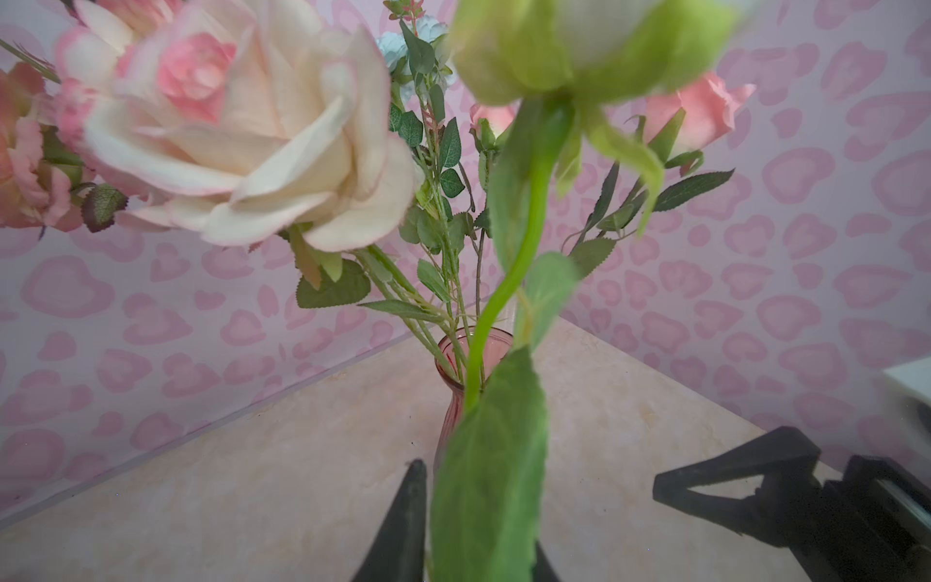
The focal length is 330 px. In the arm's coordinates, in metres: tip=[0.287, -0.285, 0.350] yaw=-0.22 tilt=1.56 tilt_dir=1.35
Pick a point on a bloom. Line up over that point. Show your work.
Bloom: at (237, 105)
Going straight down, the gripper lands at: (455, 474)
Gap right in the picture ≈ -0.055 m
Gap up in the picture ≈ 0.028 m
Picture right, in the arm's axes = (cos(yaw), sin(yaw)) = (cos(-0.22), sin(-0.22)) = (0.976, -0.218)
Picture up, in the arm's axes = (-sin(yaw), cos(yaw)) = (0.218, 0.976)
Move = gap right · picture right + gap up · picture up = -0.055 · (0.976, -0.218) + 0.028 · (0.218, 0.976) = (-0.048, 0.039) m
Goal = tip + move = (0.287, -0.285) + (-0.048, 0.039) = (0.239, -0.246) m
Length of the move = √((-0.048)² + 0.039²) = 0.062 m
Lined up before the move (within 0.02 m)? 0.062 ≥ 0.02, so no
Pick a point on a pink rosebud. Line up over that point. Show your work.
Pink rosebud: at (709, 104)
Going straight down, the gripper lands at: (455, 474)
Gap right in the picture ≈ 0.155 m
Gap up in the picture ≈ 0.168 m
Picture right, in the arm's axes = (cos(yaw), sin(yaw)) = (cos(-0.22), sin(-0.22)) = (0.976, -0.218)
Picture up, in the arm's axes = (-sin(yaw), cos(yaw)) = (0.218, 0.976)
Move = gap right · picture right + gap up · picture up = 0.155 · (0.976, -0.218) + 0.168 · (0.218, 0.976) = (0.188, 0.130) m
Goal = tip + move = (0.287, -0.285) + (0.188, 0.130) = (0.475, -0.155) m
Length of the move = √(0.188² + 0.130²) = 0.229 m
Lined up before the move (within 0.02 m)? 0.229 ≥ 0.02, so no
